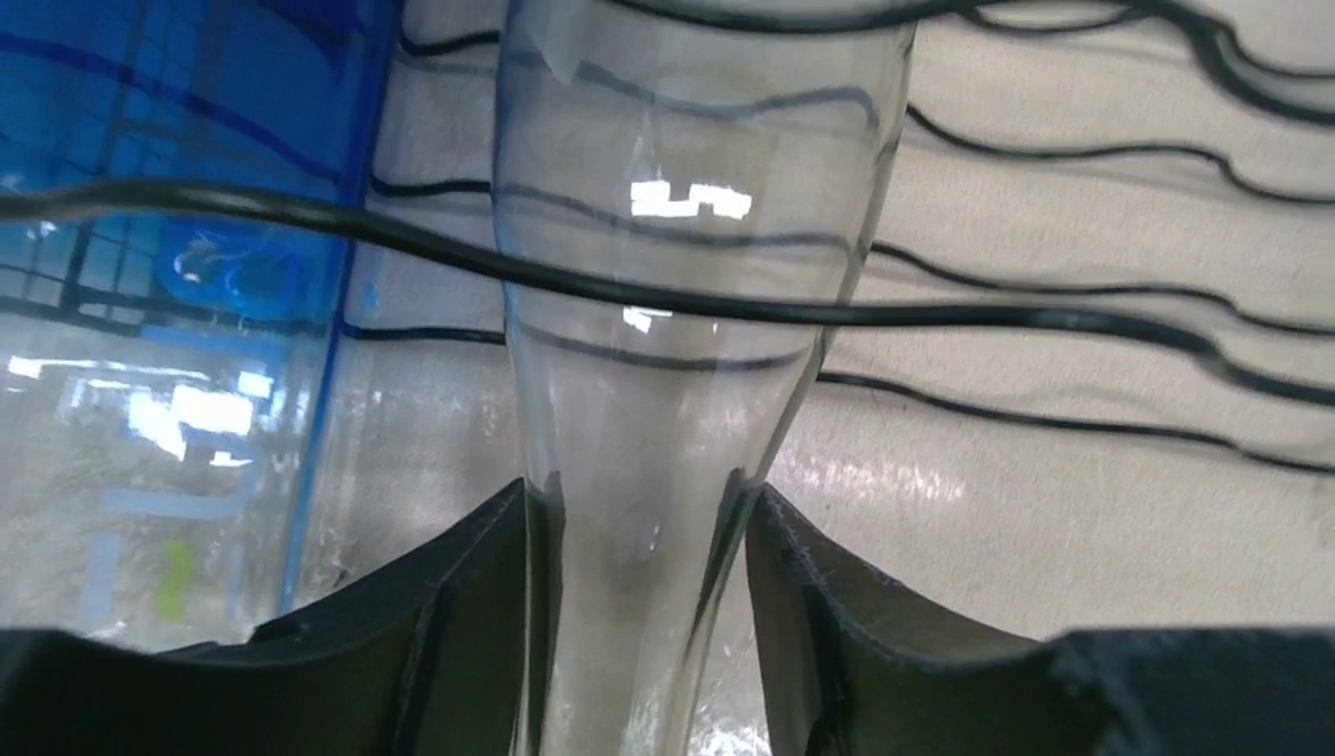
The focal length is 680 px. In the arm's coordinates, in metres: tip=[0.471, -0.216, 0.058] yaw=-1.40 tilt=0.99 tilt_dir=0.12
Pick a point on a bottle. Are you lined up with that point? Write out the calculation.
Bottle: pixel (104, 449)
Where the gripper would land if it went straight down: (635, 492)
Offset right in the picture ≈ -0.139 m
Offset up in the picture ≈ 0.010 m
Picture right, in the arm's axes = (cos(yaw), sin(yaw)) = (cos(-1.40), sin(-1.40)) = (0.170, -0.985)
Picture up, in the arm's axes = (-sin(yaw), cos(yaw)) = (0.985, 0.170)
Move = offset right × picture right + offset up × picture up = -0.139 × (0.170, -0.985) + 0.010 × (0.985, 0.170) = (-0.014, 0.139) m
Goal = tip + move = (0.471, -0.216) + (-0.014, 0.139) = (0.457, -0.077) m
Length of the move = √((-0.014)² + 0.139²) = 0.140 m
Lined up (within 0.02 m)? 0.140 ≥ 0.02, so no
